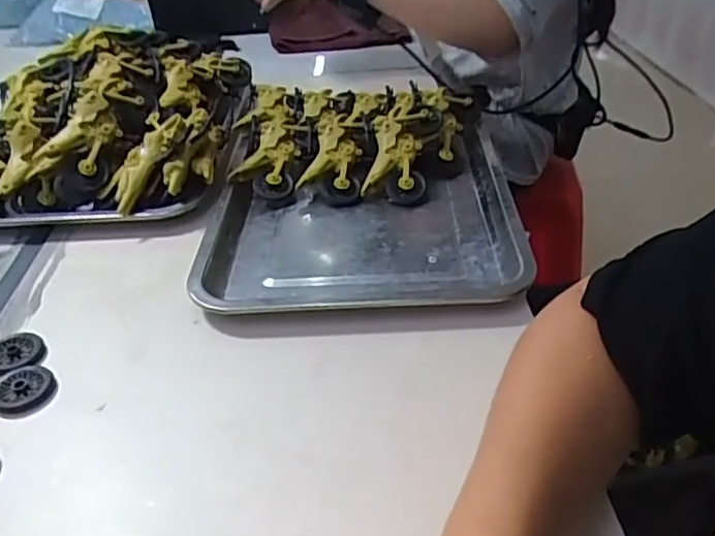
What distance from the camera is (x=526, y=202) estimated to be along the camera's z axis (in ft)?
3.880

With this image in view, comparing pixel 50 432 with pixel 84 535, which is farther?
pixel 50 432

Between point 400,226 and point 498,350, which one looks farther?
point 400,226

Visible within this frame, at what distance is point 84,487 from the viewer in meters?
0.368

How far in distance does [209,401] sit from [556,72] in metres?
0.841

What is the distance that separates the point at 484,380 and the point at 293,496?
0.477ft

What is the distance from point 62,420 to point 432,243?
1.013ft

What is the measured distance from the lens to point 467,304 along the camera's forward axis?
0.452m

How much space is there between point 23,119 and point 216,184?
185 mm

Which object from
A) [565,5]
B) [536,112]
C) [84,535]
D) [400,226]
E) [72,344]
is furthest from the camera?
[536,112]

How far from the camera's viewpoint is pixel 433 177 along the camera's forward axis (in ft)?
2.064

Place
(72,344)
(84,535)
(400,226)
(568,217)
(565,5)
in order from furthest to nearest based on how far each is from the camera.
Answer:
(568,217), (565,5), (400,226), (72,344), (84,535)

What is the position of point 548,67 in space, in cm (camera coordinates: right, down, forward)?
(30.3, -31.7, 99.5)

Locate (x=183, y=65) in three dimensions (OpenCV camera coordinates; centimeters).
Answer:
(-19.4, -22.8, 73.2)

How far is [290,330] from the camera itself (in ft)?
1.508

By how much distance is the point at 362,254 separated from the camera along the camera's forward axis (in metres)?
0.536

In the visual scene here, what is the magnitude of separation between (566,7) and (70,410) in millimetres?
840

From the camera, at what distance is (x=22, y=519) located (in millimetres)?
352

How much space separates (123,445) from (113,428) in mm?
18

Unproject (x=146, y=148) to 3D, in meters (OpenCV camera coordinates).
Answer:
(-0.191, -0.109, 0.592)

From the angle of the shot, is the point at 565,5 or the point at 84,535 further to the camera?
the point at 565,5

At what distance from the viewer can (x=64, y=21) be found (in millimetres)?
1137

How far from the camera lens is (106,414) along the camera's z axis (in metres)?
0.414
